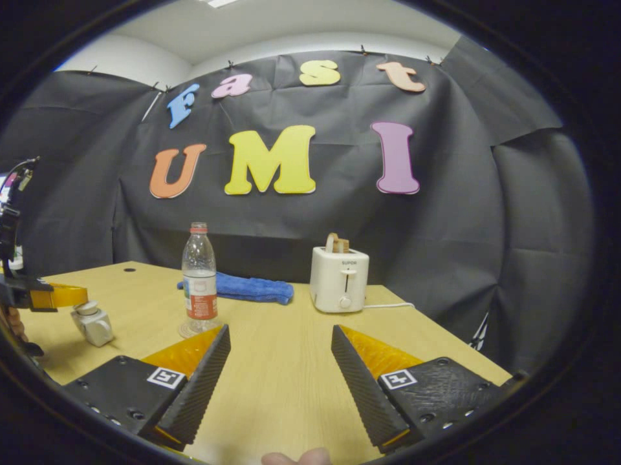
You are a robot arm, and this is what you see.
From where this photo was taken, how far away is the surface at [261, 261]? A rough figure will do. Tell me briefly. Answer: 72 cm, roughly.
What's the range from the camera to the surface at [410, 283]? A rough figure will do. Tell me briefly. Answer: 63 cm.
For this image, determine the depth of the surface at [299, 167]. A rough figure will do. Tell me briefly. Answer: The depth is 70 cm.
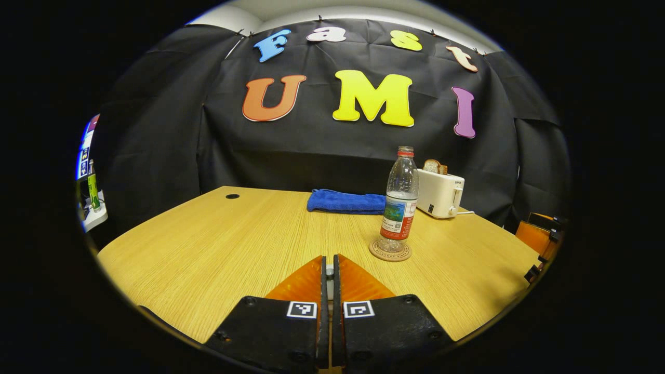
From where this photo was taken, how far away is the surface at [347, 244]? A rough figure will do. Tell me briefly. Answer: 31 cm, roughly.
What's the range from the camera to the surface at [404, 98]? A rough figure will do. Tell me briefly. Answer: 56 cm.
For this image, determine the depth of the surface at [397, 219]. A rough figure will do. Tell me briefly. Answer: The depth is 27 cm.
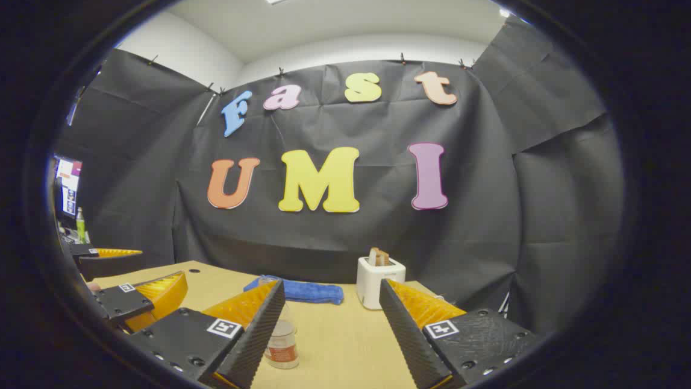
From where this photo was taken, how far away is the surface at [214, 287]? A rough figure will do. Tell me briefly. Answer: 53 cm, roughly.
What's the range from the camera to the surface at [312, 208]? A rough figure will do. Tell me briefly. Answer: 78 cm.
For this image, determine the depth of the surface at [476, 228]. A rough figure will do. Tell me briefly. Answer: The depth is 63 cm.
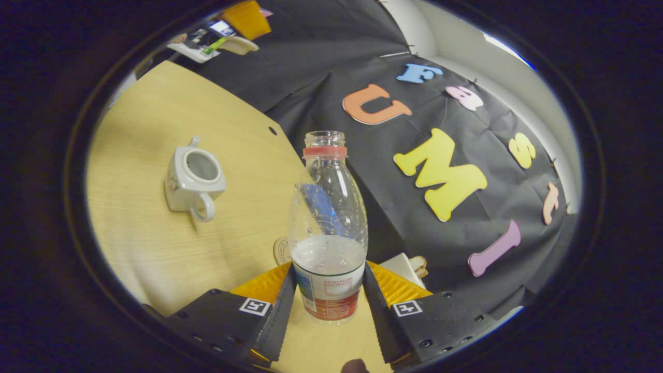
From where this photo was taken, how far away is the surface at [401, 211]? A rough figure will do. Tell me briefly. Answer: 57 cm, roughly.
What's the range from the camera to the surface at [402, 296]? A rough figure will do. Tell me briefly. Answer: 7 cm.
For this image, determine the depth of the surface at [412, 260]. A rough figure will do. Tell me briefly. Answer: The depth is 46 cm.
